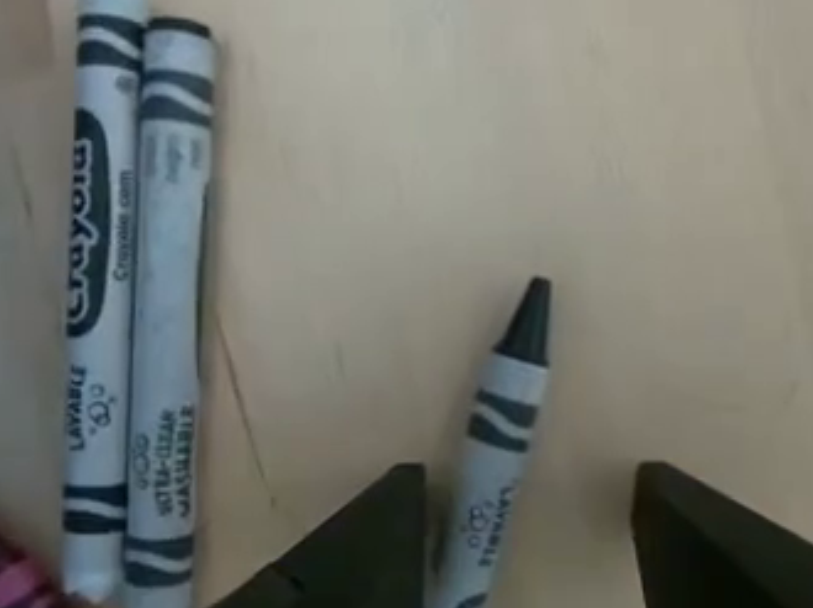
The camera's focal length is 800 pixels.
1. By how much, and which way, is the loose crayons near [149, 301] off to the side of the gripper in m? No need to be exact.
left: 0.05 m
